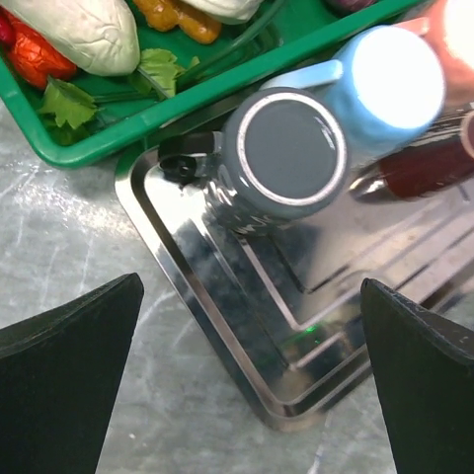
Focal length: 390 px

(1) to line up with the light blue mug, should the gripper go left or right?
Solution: right
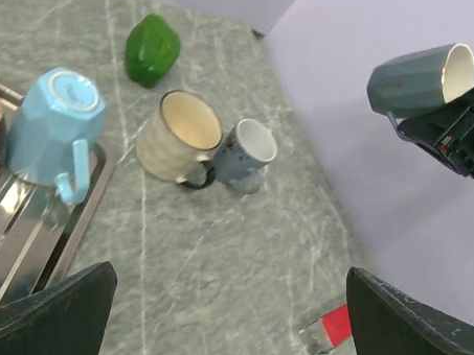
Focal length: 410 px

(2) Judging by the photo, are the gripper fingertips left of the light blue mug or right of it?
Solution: right
